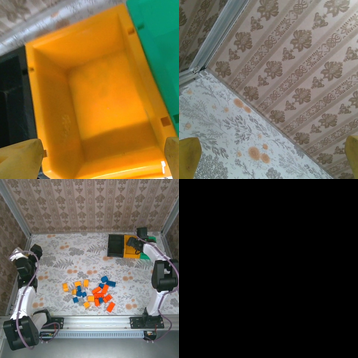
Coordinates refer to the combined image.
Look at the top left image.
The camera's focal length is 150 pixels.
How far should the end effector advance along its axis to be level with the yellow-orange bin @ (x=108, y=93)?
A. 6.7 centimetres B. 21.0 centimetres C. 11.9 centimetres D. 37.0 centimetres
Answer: C
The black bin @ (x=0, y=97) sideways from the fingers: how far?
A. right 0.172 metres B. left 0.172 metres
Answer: B
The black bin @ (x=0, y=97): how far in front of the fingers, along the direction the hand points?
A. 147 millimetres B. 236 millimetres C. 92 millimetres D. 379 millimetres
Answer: A
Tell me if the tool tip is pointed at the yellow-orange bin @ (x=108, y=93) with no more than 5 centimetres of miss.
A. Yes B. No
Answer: A
